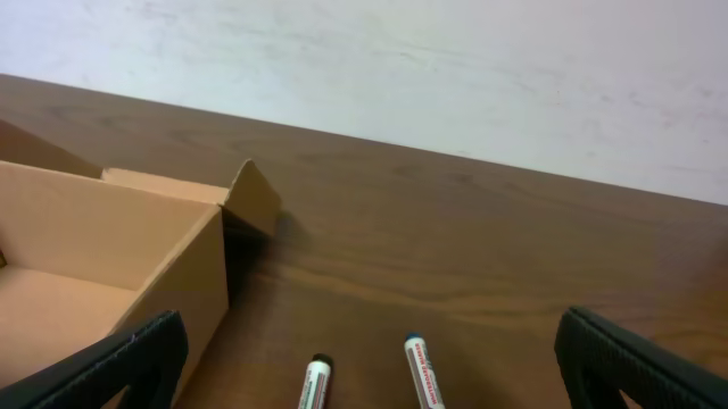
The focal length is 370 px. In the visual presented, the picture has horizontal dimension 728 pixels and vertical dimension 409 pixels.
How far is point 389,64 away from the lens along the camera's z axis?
0.520 metres

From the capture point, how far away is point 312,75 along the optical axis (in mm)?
545

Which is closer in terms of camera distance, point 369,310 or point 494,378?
point 494,378

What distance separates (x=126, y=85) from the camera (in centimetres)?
60.7

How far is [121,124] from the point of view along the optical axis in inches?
20.99

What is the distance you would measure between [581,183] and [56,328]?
0.657m

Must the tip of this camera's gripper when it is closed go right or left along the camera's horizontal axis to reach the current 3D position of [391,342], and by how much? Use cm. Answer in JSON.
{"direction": "right", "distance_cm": 2.4}

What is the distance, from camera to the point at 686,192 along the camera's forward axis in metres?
0.572

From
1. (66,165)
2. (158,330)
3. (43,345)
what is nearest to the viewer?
(158,330)

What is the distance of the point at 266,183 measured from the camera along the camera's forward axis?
0.324 meters

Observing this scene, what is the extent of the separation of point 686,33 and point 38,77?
38.71 inches

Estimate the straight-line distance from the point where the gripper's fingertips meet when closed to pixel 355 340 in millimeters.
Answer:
202

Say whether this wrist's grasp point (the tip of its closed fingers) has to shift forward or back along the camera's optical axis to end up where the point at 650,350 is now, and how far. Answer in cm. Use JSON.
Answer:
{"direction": "back", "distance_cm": 2.4}

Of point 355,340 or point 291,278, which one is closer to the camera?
point 355,340

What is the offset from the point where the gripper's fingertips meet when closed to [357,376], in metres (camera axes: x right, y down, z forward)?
(-0.002, 0.087, 0.164)

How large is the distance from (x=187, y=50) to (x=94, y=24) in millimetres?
151

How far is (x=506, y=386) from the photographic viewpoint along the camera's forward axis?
26.7 centimetres

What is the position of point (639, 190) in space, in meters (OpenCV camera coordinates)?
(0.446, -0.020, 0.584)

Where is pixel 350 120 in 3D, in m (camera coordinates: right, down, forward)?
(-0.015, -0.127, 0.574)

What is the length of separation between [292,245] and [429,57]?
12.86 inches

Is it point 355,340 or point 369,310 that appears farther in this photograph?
point 369,310

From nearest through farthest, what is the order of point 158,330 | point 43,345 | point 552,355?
1. point 158,330
2. point 43,345
3. point 552,355

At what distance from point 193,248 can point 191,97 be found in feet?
1.526

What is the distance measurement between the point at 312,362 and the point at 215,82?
1.591 ft

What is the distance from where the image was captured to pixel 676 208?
0.549m

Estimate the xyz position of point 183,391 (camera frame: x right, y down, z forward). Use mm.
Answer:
(-113, 121, 234)

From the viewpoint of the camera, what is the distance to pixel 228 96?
0.585 meters
